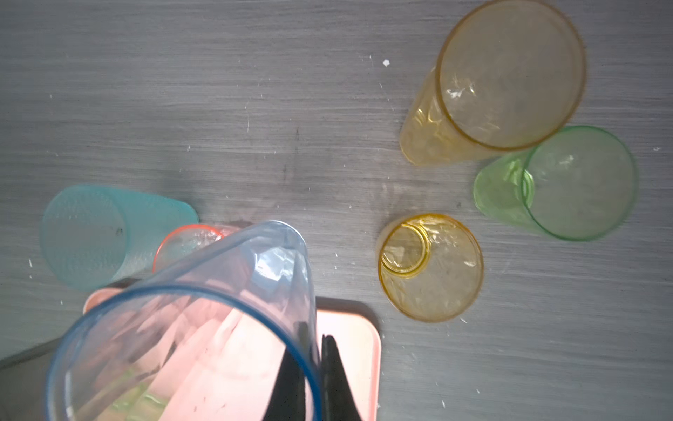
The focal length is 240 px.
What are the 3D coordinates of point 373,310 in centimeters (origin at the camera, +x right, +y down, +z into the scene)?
(6.0, 11.3, 28.6)

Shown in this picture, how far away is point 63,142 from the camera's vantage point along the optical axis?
31.2 cm

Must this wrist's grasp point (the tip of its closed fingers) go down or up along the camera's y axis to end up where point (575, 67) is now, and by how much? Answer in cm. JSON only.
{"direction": "up", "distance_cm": 13.0}

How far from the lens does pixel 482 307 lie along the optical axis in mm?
276

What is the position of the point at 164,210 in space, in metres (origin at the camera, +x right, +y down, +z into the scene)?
(-0.161, -0.001, 0.239)

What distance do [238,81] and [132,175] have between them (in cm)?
18.0

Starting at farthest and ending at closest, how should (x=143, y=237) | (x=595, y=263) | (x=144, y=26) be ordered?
1. (x=144, y=26)
2. (x=595, y=263)
3. (x=143, y=237)

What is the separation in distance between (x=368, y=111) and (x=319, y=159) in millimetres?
78

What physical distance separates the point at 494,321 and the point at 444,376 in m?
0.086

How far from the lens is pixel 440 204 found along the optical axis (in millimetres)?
276

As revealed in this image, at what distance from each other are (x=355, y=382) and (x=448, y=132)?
11.18 inches

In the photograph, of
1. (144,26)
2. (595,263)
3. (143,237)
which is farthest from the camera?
(144,26)

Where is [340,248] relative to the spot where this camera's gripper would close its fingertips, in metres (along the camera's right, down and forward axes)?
(0.021, -0.009, 0.193)

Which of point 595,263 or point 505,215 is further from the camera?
point 595,263

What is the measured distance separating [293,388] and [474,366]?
0.310 m

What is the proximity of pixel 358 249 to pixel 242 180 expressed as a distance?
0.165 meters

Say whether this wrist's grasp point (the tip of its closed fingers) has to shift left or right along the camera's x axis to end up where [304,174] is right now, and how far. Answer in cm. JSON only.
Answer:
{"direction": "left", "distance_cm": 2.4}

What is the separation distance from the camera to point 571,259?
0.267 metres

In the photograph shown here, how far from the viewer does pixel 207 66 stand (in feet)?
0.963

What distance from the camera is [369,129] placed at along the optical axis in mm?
280

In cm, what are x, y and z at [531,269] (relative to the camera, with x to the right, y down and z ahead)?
(24.0, 6.2, 27.0)

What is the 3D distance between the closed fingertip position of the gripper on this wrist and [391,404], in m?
0.271

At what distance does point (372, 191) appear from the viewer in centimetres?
28.2

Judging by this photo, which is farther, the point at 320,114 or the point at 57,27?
the point at 57,27

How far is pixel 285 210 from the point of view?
0.955 feet

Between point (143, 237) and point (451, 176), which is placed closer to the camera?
point (143, 237)

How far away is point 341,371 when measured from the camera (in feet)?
0.240
